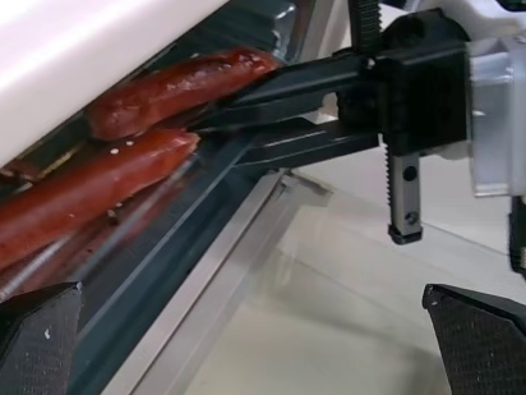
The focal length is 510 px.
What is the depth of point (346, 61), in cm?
18.1
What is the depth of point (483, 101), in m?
0.135
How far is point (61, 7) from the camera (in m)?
0.081
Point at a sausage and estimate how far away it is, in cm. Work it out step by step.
Location: (189, 85)
Opposite edges: (172, 66), (190, 109)
Size in pixels = √((190 - 172)² + (109 - 66)²) = 47 px
True size ≈ 1.8 cm
Depth = focal length · true size / size in pixels = 510 · 1.8 / 47 = 19.5 cm
